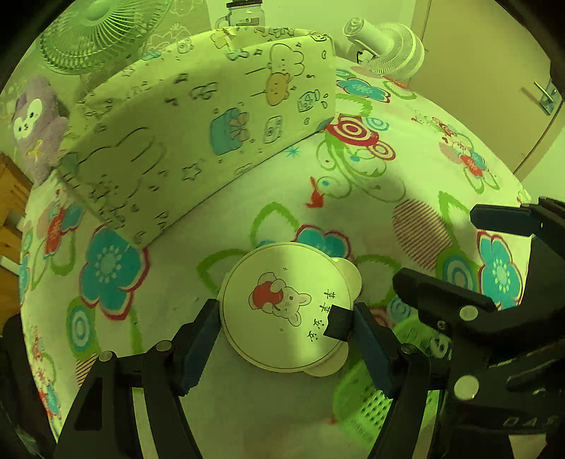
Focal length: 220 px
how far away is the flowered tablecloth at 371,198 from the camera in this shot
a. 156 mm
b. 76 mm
a. 156 mm
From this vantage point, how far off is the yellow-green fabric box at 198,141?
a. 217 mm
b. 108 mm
b. 108 mm
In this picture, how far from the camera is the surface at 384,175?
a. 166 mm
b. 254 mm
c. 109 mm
a. 166 mm
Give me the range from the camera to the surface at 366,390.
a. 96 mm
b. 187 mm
a. 96 mm
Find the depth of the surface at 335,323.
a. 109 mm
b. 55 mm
a. 109 mm
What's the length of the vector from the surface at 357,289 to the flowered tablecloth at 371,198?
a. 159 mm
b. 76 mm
b. 76 mm
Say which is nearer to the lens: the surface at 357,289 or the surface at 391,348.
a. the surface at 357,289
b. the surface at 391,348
b. the surface at 391,348
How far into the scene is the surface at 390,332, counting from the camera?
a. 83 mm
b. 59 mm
a. 83 mm
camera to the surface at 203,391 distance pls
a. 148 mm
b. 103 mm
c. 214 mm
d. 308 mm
b. 103 mm
